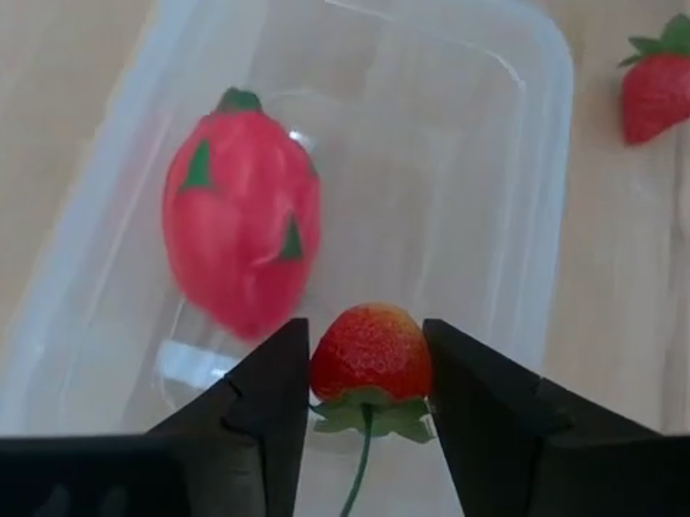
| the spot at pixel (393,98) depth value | 192 millimetres |
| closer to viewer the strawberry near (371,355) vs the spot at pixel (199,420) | the spot at pixel (199,420) |
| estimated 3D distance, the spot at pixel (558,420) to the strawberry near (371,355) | 37 millimetres |
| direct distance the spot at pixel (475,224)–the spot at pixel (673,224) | 86 millimetres |
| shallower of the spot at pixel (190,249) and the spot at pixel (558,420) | the spot at pixel (558,420) |
